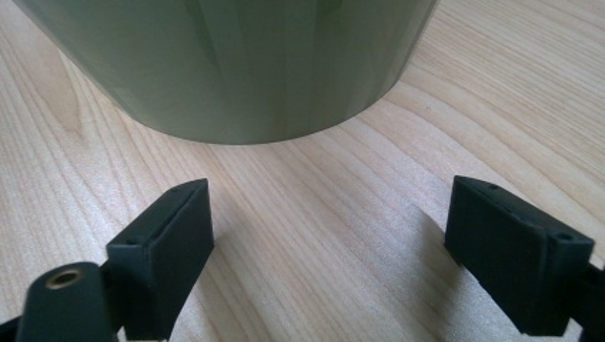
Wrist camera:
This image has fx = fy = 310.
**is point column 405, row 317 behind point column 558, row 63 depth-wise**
Nope.

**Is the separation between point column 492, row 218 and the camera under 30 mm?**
Nope.

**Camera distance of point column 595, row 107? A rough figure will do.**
About 129 mm.

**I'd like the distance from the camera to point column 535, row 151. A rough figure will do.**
About 118 mm.

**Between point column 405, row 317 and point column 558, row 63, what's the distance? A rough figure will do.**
About 137 mm.

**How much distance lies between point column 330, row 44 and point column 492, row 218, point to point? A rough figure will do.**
About 59 mm.

